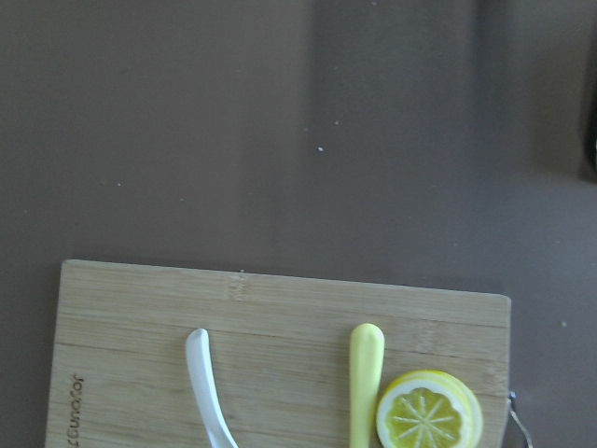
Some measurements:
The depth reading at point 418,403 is 0.275 m.
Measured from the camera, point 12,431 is 0.350 m away.
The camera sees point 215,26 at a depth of 0.347 m.
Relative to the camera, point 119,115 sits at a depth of 0.355 m.
